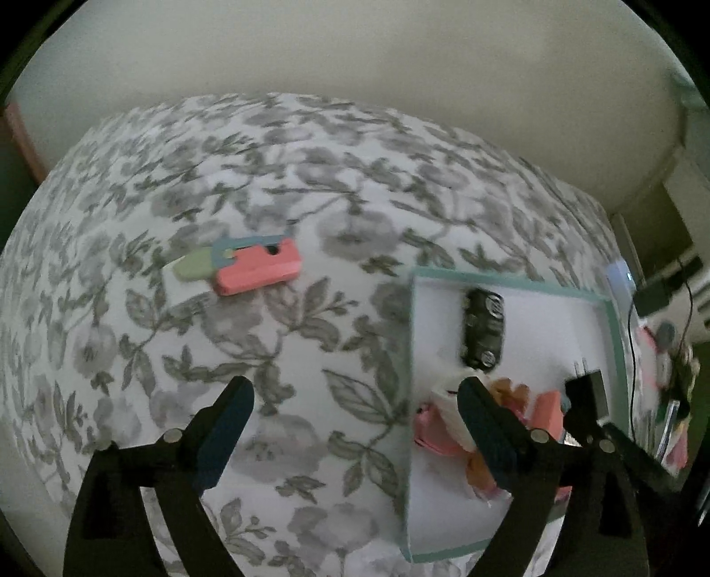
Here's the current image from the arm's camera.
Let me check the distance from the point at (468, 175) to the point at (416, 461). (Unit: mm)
About 335 mm apart.

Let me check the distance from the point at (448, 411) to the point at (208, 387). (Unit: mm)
About 177 mm apart.

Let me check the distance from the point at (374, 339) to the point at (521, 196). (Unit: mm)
About 305 mm apart.

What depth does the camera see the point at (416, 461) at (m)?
0.179 m or so.

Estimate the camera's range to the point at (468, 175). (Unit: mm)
It's roughly 311 mm from the lens.

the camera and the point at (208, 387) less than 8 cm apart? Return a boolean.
False

